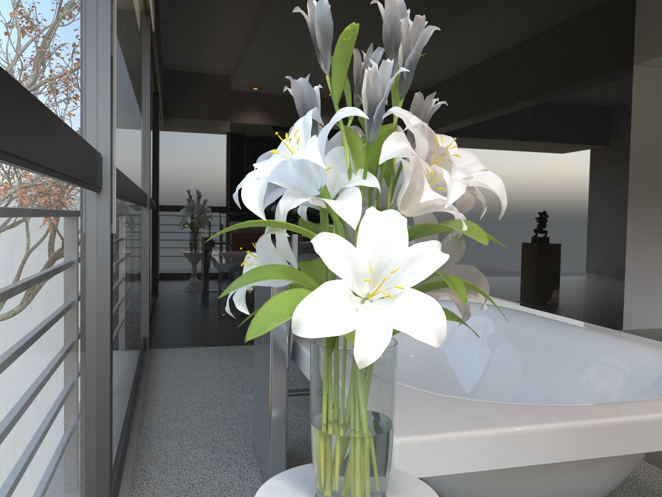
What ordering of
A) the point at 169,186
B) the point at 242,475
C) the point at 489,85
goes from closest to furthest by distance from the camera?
the point at 242,475, the point at 169,186, the point at 489,85

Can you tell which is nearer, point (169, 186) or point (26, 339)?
point (26, 339)

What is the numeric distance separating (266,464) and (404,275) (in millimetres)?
1441

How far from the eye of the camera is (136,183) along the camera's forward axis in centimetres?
384

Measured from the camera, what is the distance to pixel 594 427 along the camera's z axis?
1.25m

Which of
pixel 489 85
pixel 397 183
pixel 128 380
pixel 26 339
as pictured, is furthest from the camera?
pixel 489 85

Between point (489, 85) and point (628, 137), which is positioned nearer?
point (489, 85)

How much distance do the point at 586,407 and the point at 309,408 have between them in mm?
1690

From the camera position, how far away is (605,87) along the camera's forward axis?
16.1ft

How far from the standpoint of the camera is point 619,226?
16.4 feet

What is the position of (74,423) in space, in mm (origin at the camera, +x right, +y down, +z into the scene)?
(-785, 553, 1755)

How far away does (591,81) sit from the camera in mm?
4870

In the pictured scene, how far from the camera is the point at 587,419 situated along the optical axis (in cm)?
126

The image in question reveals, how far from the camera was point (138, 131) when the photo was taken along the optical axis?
4.04 meters

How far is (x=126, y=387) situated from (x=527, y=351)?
1938mm

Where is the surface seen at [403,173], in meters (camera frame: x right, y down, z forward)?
(0.13, -0.12, 1.03)

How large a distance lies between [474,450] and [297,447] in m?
1.31

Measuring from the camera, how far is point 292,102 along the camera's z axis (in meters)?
4.20

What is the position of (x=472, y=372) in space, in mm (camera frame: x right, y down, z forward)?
(695, 635, 2809)

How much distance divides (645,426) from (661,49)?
14.5 feet

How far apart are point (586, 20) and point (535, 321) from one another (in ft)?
11.1

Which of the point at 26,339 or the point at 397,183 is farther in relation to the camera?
the point at 26,339

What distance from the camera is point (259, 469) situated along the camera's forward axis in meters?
2.11
